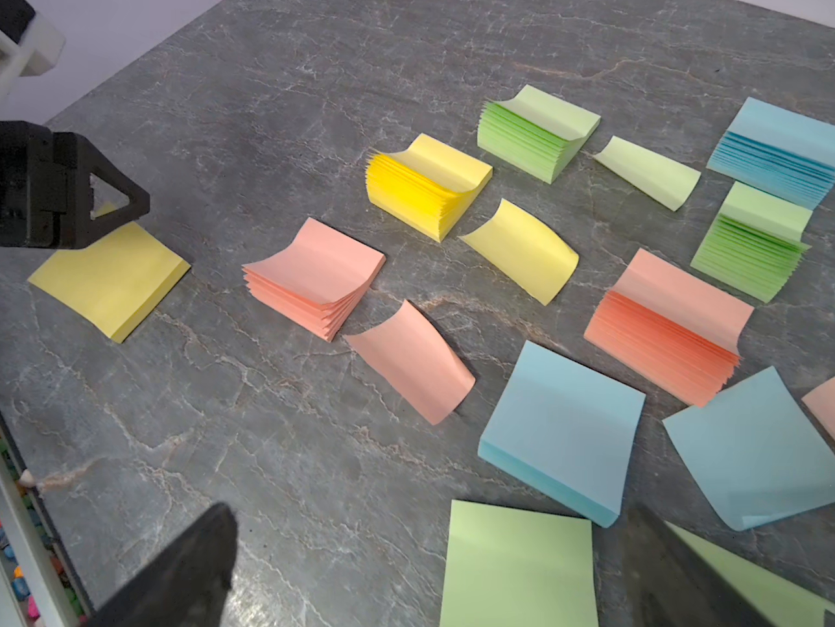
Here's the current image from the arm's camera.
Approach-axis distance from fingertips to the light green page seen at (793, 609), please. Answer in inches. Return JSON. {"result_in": 2.6}
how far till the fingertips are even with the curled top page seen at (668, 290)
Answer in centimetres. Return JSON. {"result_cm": 20.3}
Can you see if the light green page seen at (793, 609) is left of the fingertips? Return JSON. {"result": false}
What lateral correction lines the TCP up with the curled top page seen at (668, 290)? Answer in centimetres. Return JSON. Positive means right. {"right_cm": 16.5}
